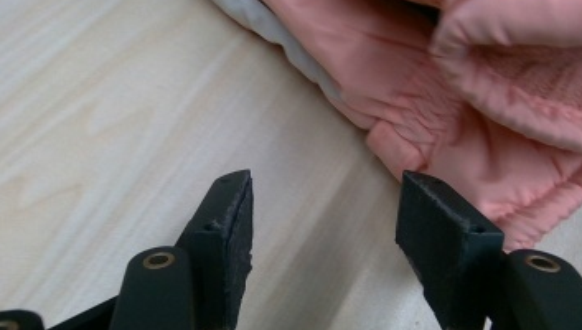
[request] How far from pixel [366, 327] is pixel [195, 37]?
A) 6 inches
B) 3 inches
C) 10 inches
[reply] A)
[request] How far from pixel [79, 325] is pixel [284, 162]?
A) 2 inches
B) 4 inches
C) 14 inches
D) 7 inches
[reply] B)
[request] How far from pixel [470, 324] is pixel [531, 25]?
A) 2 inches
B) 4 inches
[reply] A)
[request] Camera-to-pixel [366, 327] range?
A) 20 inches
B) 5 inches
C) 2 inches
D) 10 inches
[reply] B)
